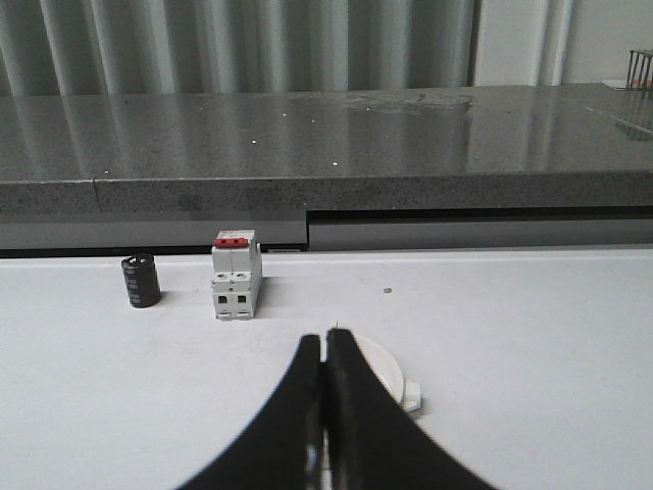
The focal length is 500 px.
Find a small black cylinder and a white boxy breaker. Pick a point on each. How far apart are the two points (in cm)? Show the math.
Small black cylinder: pixel (139, 270), depth ≈ 48.2 cm
White boxy breaker: pixel (237, 250), depth ≈ 46.0 cm
Difference in the image plane ≈ 9.9 cm
Depth difference = 48.2 - 46.0 = 2.2 cm
Straight-line distance = sqrt(difference in the image plane^2 + depth difference^2) = sqrt(9.9^2 + 2.2^2) = 10.1 cm
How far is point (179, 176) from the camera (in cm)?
55.4
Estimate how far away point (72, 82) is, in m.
1.055
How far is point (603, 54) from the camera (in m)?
1.029
